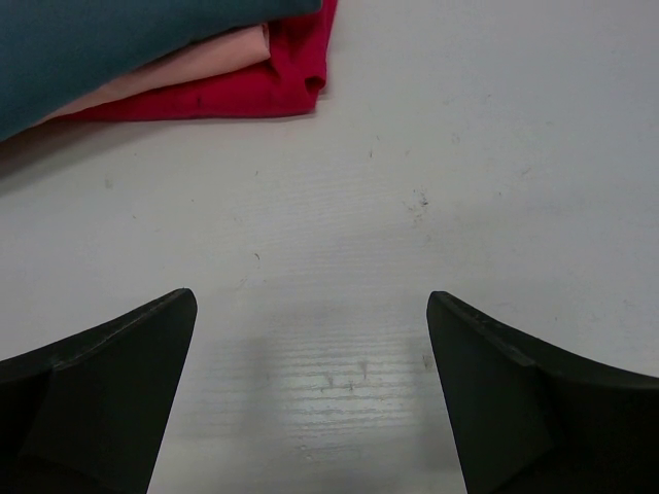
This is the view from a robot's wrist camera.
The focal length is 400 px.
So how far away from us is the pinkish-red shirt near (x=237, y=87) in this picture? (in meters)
Somewhere near 0.242 m.
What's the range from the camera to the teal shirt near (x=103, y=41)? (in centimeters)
About 21.1 cm.
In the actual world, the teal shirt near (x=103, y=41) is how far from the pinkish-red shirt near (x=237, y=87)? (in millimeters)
Somewhere around 73 mm.
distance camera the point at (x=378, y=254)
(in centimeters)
21.0 cm or so.
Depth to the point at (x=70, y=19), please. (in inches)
8.1 in or so.
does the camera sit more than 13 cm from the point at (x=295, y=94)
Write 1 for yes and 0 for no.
1
